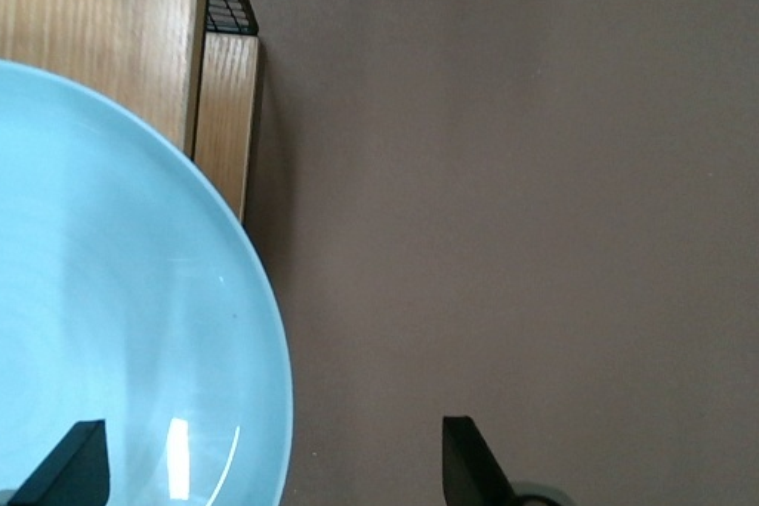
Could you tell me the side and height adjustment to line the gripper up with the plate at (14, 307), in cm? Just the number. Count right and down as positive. -7.6, -3.4
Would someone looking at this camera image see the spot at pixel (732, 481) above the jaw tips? no
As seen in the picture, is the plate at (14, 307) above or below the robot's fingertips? above
